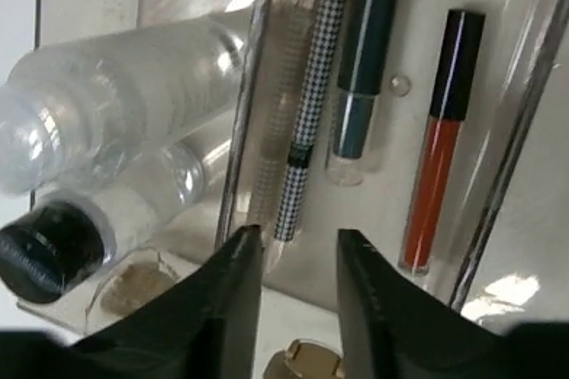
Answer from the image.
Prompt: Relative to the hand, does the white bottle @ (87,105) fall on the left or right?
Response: left

